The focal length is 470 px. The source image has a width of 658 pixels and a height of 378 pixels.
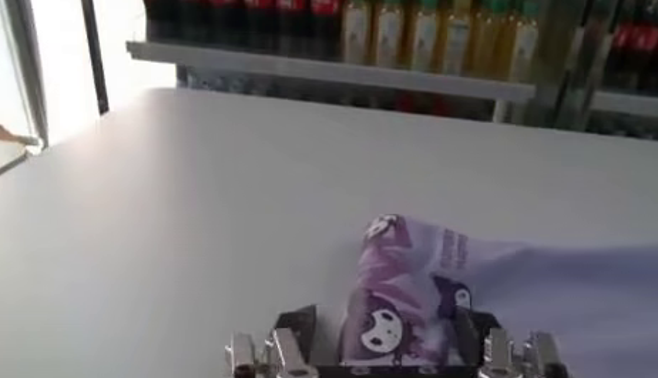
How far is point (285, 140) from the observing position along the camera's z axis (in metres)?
0.434

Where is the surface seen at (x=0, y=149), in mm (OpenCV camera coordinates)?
(-244, -29, 364)

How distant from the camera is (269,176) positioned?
1.220 ft

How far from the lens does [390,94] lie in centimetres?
124.0

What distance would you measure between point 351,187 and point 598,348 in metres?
0.205

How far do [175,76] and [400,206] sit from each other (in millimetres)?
1216

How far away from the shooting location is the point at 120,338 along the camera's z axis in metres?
0.218

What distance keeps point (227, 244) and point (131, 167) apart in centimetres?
12.5

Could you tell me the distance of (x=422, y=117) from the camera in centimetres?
52.0

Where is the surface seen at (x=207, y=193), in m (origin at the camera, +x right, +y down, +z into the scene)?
(-0.086, 0.003, 0.341)

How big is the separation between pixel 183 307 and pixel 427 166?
251 millimetres

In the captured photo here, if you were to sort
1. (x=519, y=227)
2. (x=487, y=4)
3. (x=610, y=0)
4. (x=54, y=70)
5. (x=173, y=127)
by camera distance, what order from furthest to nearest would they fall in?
(x=54, y=70) > (x=487, y=4) > (x=610, y=0) > (x=173, y=127) > (x=519, y=227)

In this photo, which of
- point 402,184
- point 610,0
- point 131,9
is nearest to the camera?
point 402,184

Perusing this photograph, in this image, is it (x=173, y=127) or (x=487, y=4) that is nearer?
(x=173, y=127)

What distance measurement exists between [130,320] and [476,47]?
960 mm

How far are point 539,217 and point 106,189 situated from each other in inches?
12.48

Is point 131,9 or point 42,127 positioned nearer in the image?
point 131,9

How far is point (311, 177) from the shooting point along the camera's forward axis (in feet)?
1.230

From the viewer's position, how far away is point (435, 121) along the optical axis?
515 mm

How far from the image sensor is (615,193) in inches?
15.63

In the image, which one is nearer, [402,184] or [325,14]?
[402,184]

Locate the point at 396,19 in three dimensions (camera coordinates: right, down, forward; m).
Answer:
(0.144, -0.356, 0.989)

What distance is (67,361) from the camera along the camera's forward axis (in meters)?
0.204
